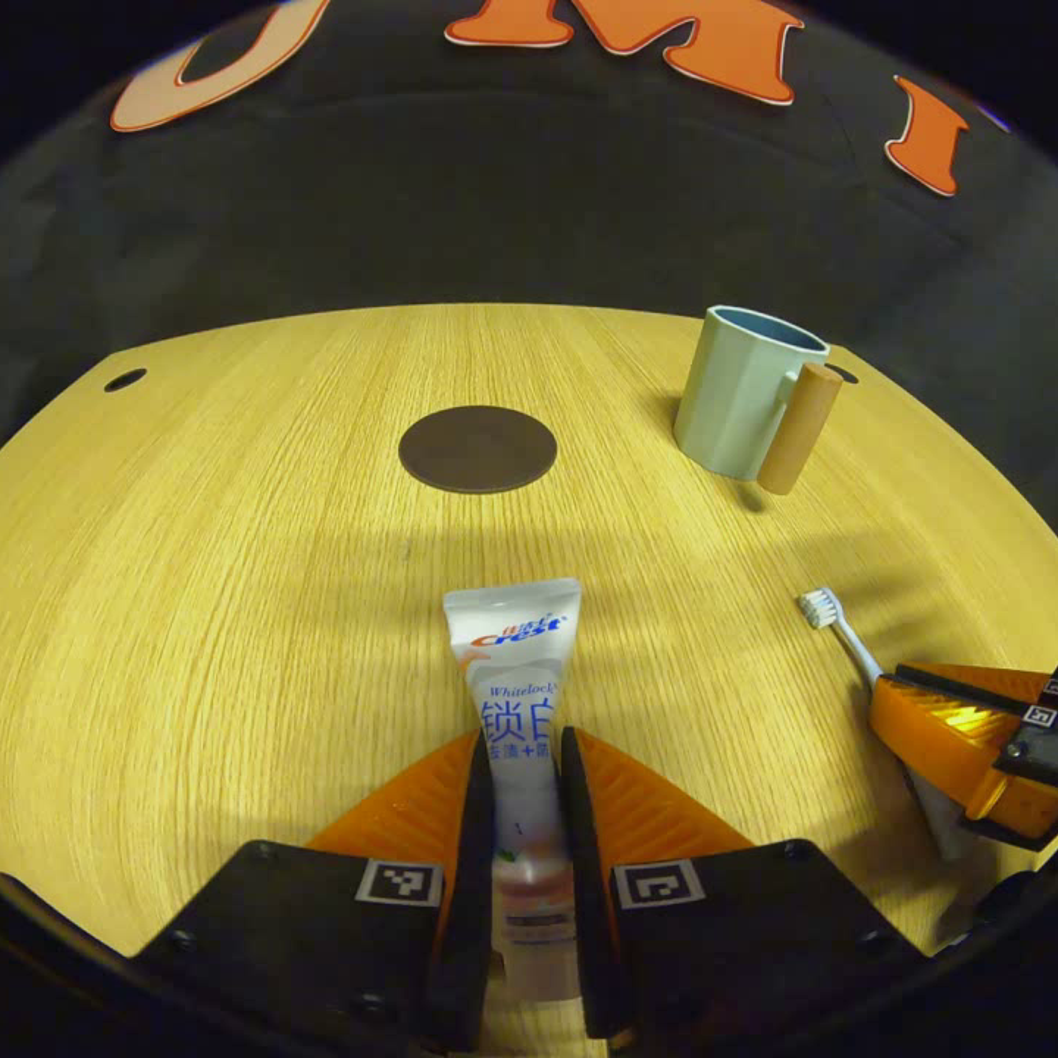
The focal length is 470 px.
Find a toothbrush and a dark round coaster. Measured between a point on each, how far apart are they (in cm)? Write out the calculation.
Toothbrush: at (823, 612), depth: about 19.6 cm
Dark round coaster: at (476, 450), depth: about 27.3 cm
Gap across the image: about 20.2 cm
Depth gap = 27.3 - 19.6 = 7.7 cm
Distance = sqrt(gap across the image^2 + depth gap^2) = sqrt(20.2^2 + 7.7^2) = 21.6 cm
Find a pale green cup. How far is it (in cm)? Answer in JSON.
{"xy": [757, 350], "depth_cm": 21.5}
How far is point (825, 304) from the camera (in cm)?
54.1
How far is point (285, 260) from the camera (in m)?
0.42
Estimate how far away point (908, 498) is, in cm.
28.8
